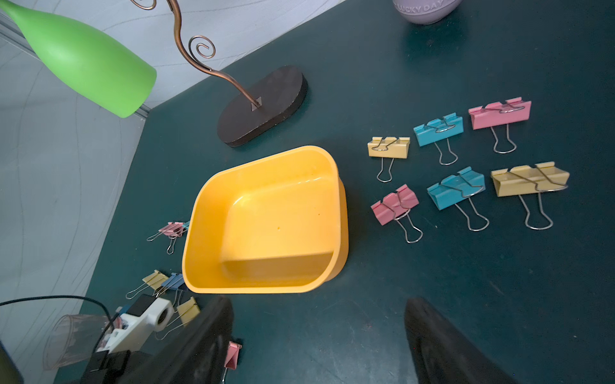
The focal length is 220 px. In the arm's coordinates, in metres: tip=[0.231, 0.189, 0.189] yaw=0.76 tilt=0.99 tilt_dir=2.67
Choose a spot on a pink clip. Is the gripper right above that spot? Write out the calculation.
Pink clip: at (498, 114)
Where the gripper would land: (386, 304)
Offset right in the image: about 0.154 m
Offset up in the image: about 0.189 m
Image right, in the arm's axes = (cos(yaw), sin(yaw)) = (cos(0.76), sin(0.76)) = (0.725, 0.689)
Image up, in the arm's axes = (-sin(yaw), cos(yaw)) = (-0.689, 0.725)
Move = offset right * image right + offset up * image up = 0.154 * (0.725, 0.689) + 0.189 * (-0.689, 0.725) = (-0.019, 0.243) m
Goal = tip + move = (0.231, 0.189) + (-0.019, 0.243) = (0.212, 0.432) m
Length of the move = sqrt((-0.019)^2 + 0.243^2) = 0.244 m
Lined up (within 0.02 m)? 0.244 >= 0.02, so no
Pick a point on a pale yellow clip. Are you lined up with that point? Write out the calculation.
Pale yellow clip: at (524, 180)
Where the gripper would land: (386, 304)
Offset right in the image: about 0.151 m
Offset up in the image: about 0.107 m
Image right, in the arm's axes = (cos(yaw), sin(yaw)) = (cos(0.76), sin(0.76)) = (0.725, 0.689)
Image up, in the arm's axes = (-sin(yaw), cos(yaw)) = (-0.689, 0.725)
Move = offset right * image right + offset up * image up = 0.151 * (0.725, 0.689) + 0.107 * (-0.689, 0.725) = (0.036, 0.182) m
Goal = tip + move = (0.231, 0.189) + (0.036, 0.182) = (0.267, 0.371) m
Length of the move = sqrt(0.036^2 + 0.182^2) = 0.186 m
Lined up (within 0.02 m)? 0.186 >= 0.02, so no
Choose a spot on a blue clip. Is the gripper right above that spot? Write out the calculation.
Blue clip: at (438, 130)
Where the gripper would land: (386, 304)
Offset right in the image: about 0.092 m
Offset up in the image: about 0.185 m
Image right, in the arm's axes = (cos(yaw), sin(yaw)) = (cos(0.76), sin(0.76)) = (0.725, 0.689)
Image up, in the arm's axes = (-sin(yaw), cos(yaw)) = (-0.689, 0.725)
Move = offset right * image right + offset up * image up = 0.092 * (0.725, 0.689) + 0.185 * (-0.689, 0.725) = (-0.061, 0.198) m
Goal = tip + move = (0.231, 0.189) + (-0.061, 0.198) = (0.170, 0.387) m
Length of the move = sqrt((-0.061)^2 + 0.198^2) = 0.207 m
Lined up (within 0.02 m)? 0.207 >= 0.02, so no
